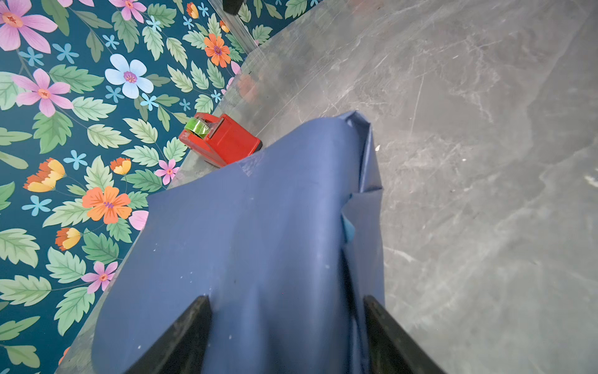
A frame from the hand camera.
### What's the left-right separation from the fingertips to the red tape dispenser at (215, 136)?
left by 9 cm

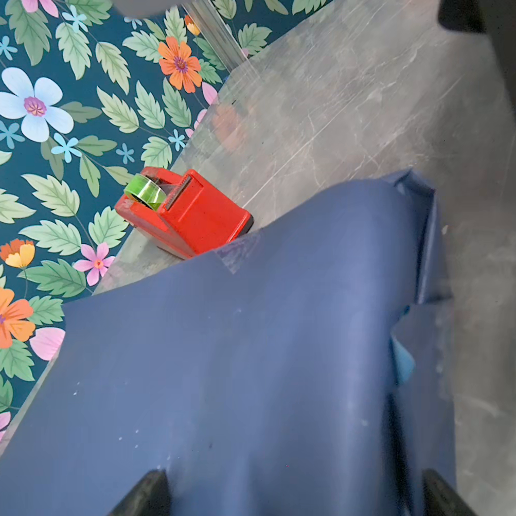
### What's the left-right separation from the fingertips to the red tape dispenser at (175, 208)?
left by 9 cm

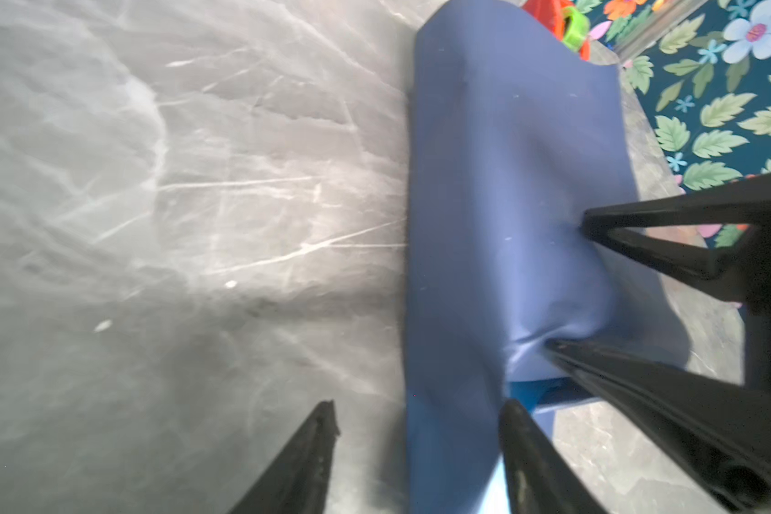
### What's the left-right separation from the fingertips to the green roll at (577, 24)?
right by 15 cm

